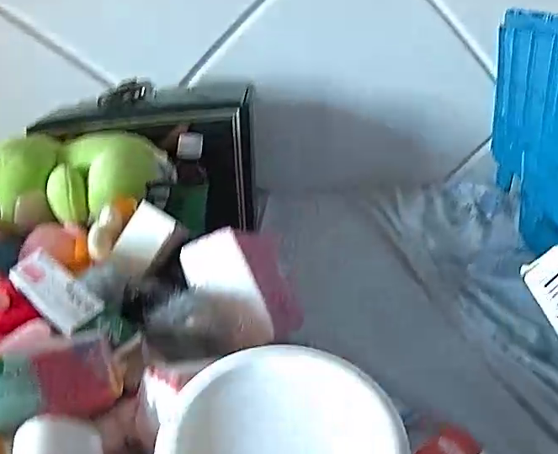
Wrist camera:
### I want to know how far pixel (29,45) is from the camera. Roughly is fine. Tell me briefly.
The depth of pixel (29,45) is 0.67 m.

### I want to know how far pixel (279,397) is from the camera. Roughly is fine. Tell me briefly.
The depth of pixel (279,397) is 0.09 m.

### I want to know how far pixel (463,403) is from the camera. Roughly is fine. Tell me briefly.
The depth of pixel (463,403) is 0.37 m.

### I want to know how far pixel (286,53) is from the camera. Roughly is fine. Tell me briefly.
The depth of pixel (286,53) is 0.73 m.

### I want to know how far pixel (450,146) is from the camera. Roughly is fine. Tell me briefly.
The depth of pixel (450,146) is 0.82 m.

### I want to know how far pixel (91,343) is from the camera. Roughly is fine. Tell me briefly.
The depth of pixel (91,343) is 0.27 m.

